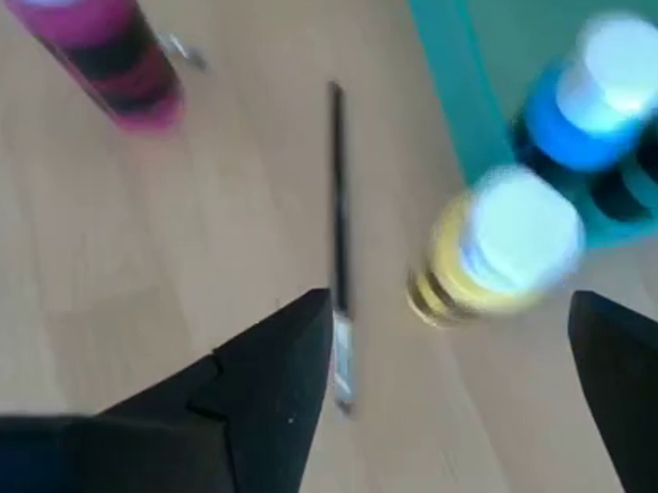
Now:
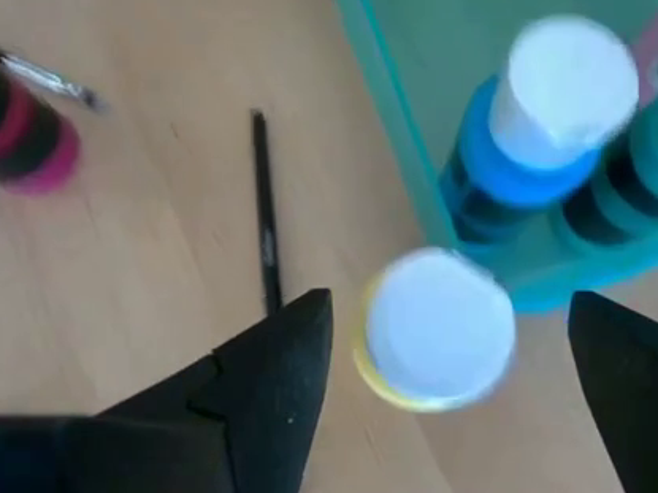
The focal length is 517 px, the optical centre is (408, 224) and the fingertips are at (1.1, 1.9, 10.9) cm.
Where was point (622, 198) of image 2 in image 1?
[647, 176]
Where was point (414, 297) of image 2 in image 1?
[509, 209]
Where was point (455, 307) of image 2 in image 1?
[540, 214]
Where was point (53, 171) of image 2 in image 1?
[161, 117]
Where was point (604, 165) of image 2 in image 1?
[634, 151]
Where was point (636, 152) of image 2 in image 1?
out of view
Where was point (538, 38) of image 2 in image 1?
[606, 28]
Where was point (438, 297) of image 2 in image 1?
[528, 205]
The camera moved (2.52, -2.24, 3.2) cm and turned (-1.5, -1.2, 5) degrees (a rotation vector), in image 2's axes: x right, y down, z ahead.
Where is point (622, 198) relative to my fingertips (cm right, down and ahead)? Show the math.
In image 1: (647, 176)
Lens distortion: small
Corrected for the turn = (647, 176) rotated by (1.5, 1.2, -5) degrees = (655, 140)
Disparity in y = 140 - 198 = -58 px
Pixels from centre = 140 - 224 = -84 px
Depth = (focal length * move down - pixels from centre * move ahead) / disparity = (517 * (-2.24) - (-84) * 3.2) / (-58) = (-1158.08 - (-268.8)) / (-58) = -889.28 / (-58) = 15.3 cm
Right of the camera = (x - centre x) * depth / focal length = (622 - 408) * 15.3 / 517 = 6.3 cm
Down from the camera = (y - centre y) * depth / focal length = (198 - 224) * 15.3 / 517 = -0.8 cm
Offset = (right, down, depth) - fingertips = (6.3, -0.8, 15.3) - (1.1, 1.9, 10.9) = (5.2, -2.7, 4.4) cm
Is that point where the fingertips would close? no
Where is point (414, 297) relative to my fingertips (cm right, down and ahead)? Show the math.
In image 1: (509, 209)
Lens distortion: small
Corrected for the turn = (509, 209) rotated by (1.5, 1.2, -5) degrees = (518, 186)
Disparity in y = 186 - 297 = -111 px
Pixels from centre = 186 - 224 = -38 px
Depth = (focal length * move down - pixels from centre * move ahead) / disparity = (517 * (-2.24) - (-38) * 3.2) / (-111) = (-1158.08 - (-121.6)) / (-111) = -1036.48 / (-111) = 9.3 cm
Right of the camera = (x - centre x) * depth / focal length = (414 - 408) * 9.3 / 517 = 0.1 cm
Down from the camera = (y - centre y) * depth / focal length = (297 - 224) * 9.3 / 517 = 1.3 cm
Offset = (right, down, depth) - fingertips = (0.1, 1.3, 9.3) - (1.1, 1.9, 10.9) = (-1.0, -0.6, -1.6) cm
Is that point where the fingertips would close? maybe
